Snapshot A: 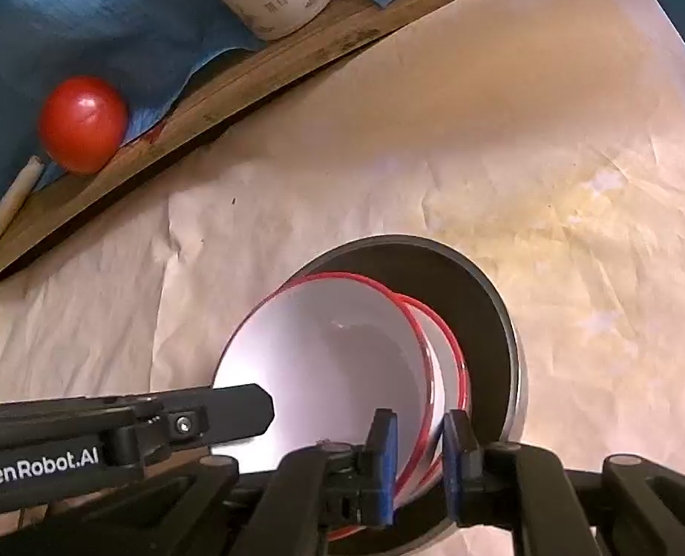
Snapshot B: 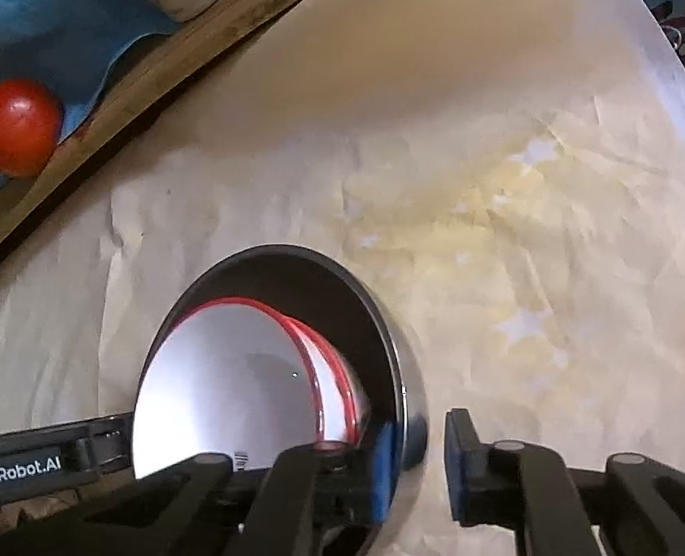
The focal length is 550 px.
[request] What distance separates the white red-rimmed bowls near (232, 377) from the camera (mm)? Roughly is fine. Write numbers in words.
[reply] one hundred sixty-nine millimetres
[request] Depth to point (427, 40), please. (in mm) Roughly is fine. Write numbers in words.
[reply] two hundred twenty-five millimetres
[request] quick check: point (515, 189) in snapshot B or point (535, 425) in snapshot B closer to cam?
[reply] point (535, 425) in snapshot B
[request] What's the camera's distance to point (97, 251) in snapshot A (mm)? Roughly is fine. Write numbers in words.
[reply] four hundred eighty millimetres
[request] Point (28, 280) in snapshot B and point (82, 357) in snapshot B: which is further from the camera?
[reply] point (28, 280) in snapshot B
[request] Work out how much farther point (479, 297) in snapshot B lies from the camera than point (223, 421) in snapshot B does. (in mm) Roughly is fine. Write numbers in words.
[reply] forty-three millimetres
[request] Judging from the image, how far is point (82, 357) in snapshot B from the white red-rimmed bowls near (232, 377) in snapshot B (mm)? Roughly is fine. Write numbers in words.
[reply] two hundred sixty-three millimetres
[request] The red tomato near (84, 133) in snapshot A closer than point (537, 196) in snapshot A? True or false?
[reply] false
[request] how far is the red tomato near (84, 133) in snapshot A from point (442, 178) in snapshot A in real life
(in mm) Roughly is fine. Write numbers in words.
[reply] two hundred seventy-one millimetres
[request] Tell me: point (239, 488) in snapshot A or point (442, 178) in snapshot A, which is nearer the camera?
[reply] point (239, 488) in snapshot A
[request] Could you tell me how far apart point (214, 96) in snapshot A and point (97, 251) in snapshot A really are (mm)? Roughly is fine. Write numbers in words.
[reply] two hundred eighteen millimetres
